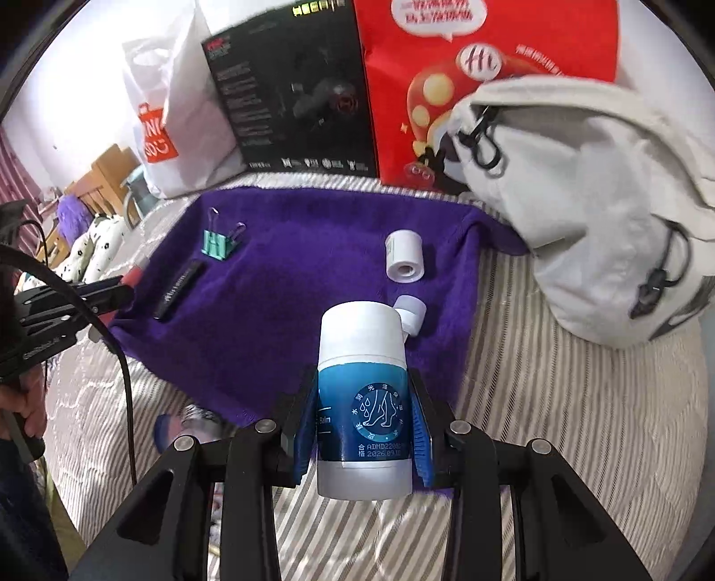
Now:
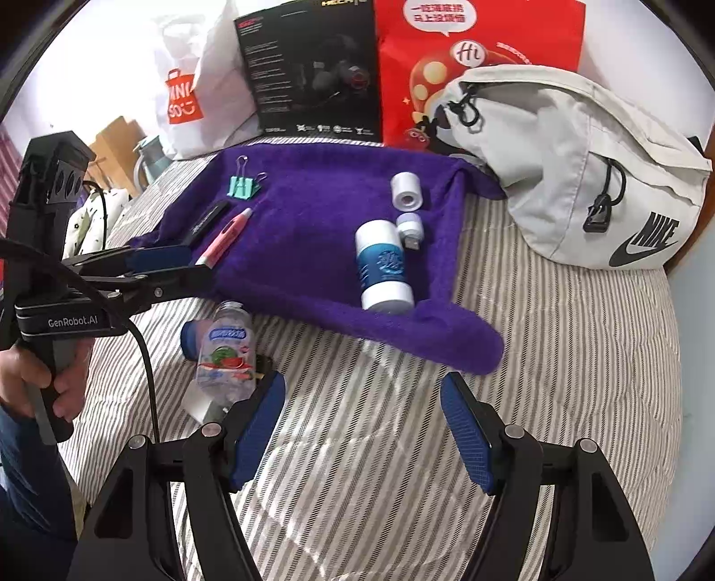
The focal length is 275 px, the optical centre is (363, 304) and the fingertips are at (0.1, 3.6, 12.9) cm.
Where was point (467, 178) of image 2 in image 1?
[482, 235]
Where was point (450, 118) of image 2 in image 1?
[460, 152]
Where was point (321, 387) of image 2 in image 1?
[297, 507]
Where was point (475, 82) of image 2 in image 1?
[494, 105]
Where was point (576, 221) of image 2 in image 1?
[621, 303]
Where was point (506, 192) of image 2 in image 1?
[533, 252]
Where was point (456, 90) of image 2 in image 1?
[466, 113]
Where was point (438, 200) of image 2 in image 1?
[445, 265]
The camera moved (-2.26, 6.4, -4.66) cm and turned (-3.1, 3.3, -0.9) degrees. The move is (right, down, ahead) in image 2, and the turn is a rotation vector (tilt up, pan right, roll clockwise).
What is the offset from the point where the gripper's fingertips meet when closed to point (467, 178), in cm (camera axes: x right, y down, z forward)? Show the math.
Same point in image 1: (482, 235)
Lens distortion: too large to triangulate
Depth ~ 25.5 cm
Right of the camera ~ 11.0 cm
Down from the camera ~ -13.3 cm
Offset = (right, down, depth) - fingertips = (11.0, -13.3, 25.5) - (0.1, 3.6, 12.9) = (10.9, -16.9, 12.6) cm
Between the fingers? no
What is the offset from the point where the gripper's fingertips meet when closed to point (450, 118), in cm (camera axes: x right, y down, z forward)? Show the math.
Same point in image 1: (460, 152)
Lens distortion: too large to triangulate
Depth ~ 22.9 cm
Right of the camera ~ 9.1 cm
Down from the camera ~ -19.4 cm
Offset = (right, down, depth) - fingertips = (9.1, -19.4, 22.9) - (0.1, 3.6, 12.9) = (9.0, -23.0, 10.0) cm
Between the fingers? no
